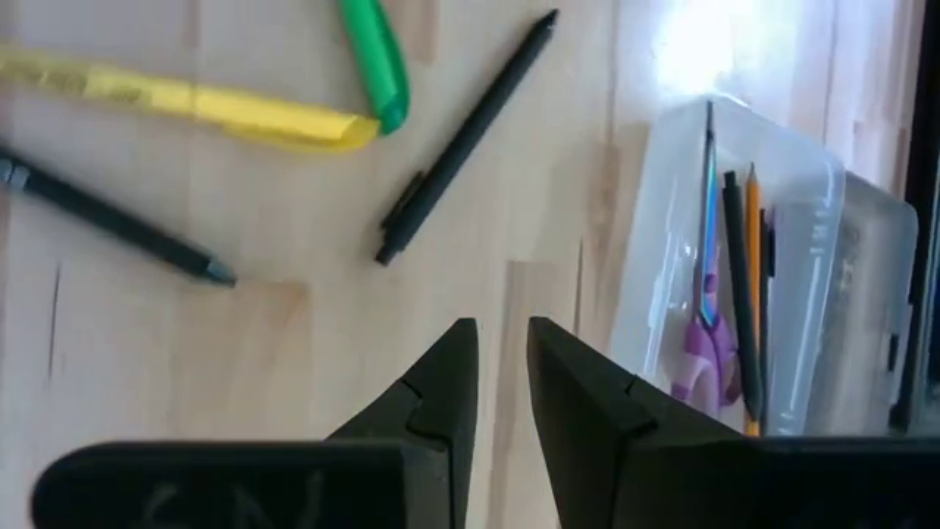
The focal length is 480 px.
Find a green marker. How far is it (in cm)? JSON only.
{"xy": [370, 31], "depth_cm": 17.7}
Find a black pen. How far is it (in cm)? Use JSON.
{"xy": [426, 188], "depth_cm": 19.7}
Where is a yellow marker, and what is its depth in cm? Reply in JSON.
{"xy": [291, 125], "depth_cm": 16.8}
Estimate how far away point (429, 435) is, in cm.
5.8
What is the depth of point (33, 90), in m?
0.141
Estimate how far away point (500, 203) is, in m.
0.221
